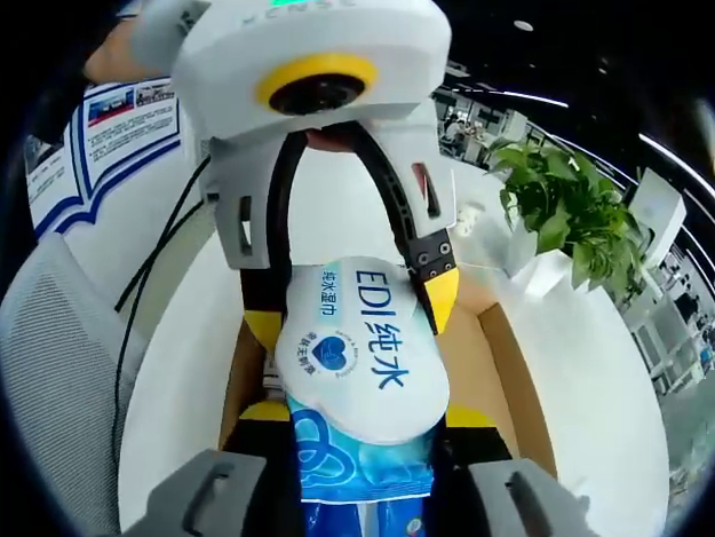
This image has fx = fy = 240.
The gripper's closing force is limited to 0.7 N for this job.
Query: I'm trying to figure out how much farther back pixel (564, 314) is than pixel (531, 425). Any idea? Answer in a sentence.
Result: That's about 21.0 cm.
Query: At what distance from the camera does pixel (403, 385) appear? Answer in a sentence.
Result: I'd estimate 8.3 cm.
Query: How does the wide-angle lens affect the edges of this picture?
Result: Curved distortion with dark corners
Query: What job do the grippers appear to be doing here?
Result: They seem to be handling a pack of wet wipes over an open cardboard box.
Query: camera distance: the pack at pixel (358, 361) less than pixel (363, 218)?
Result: yep
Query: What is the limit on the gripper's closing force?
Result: The closing force is limited to 0.7 N.
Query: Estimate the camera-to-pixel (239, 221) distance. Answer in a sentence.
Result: The camera is 9.8 cm from pixel (239, 221).
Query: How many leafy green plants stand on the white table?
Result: There is one leafy green plant on the table.
